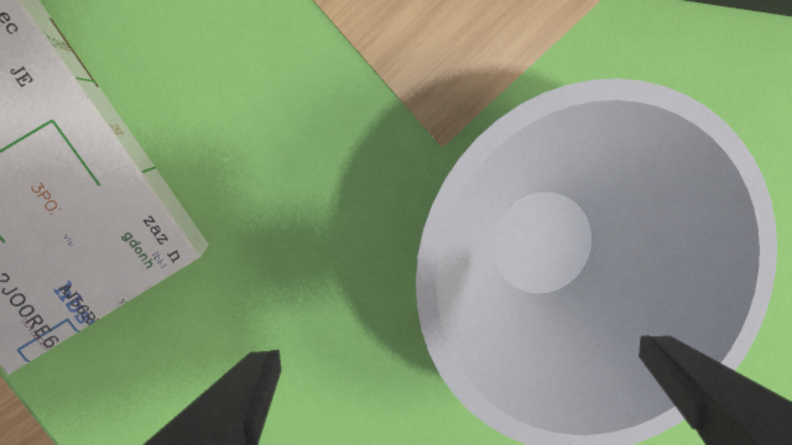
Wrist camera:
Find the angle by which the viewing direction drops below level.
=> 77°
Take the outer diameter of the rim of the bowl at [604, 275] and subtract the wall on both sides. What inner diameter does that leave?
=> 8.0 cm
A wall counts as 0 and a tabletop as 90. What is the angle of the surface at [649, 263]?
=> 35°
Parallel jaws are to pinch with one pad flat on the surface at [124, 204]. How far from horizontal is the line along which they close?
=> 90°
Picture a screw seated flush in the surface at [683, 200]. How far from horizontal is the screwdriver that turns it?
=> 34°
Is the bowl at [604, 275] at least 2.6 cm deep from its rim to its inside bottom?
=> Yes
